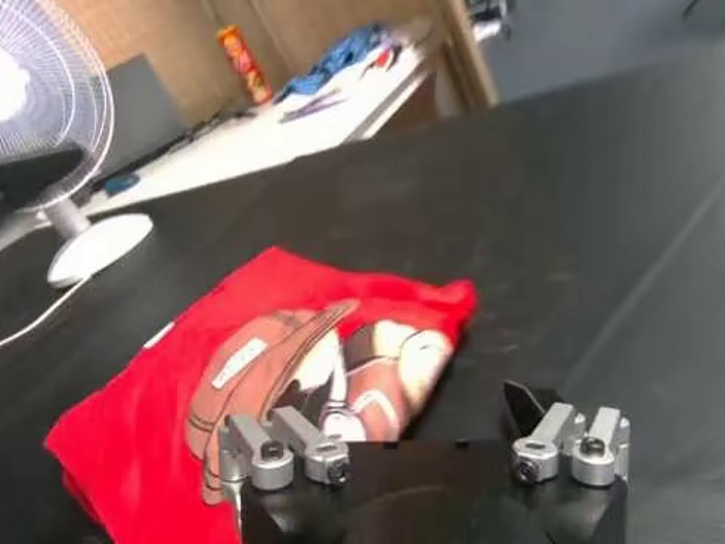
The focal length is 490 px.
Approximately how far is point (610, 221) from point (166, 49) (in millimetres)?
1560

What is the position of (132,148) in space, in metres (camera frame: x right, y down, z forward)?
(-0.676, -0.362, 1.474)

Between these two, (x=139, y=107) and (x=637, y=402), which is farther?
(x=139, y=107)

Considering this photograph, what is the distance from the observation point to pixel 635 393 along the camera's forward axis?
227 mm

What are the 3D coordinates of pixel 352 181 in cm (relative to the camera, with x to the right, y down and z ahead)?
(-1.2, -11.8, 63.5)

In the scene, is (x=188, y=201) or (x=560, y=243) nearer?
(x=560, y=243)

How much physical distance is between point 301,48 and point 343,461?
153.5cm

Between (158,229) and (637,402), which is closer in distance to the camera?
(637,402)

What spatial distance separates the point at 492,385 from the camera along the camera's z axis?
0.271 metres

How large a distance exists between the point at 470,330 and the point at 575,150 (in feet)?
0.805

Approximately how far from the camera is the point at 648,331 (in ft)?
0.832

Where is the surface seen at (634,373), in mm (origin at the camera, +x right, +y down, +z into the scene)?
(138, 51, 237)

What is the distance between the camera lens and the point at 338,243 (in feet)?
1.653

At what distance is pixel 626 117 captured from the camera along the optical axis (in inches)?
18.20

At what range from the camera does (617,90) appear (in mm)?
518

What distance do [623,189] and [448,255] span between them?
0.481 ft

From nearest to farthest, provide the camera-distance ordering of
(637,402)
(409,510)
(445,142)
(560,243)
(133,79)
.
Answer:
(409,510)
(637,402)
(560,243)
(445,142)
(133,79)

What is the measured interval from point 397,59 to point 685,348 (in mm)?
1046

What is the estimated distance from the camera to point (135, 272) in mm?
698

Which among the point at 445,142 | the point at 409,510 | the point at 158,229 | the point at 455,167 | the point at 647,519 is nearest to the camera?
the point at 409,510

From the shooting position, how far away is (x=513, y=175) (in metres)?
0.463

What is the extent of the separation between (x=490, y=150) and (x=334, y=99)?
1.933ft

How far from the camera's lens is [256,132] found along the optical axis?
1223 mm
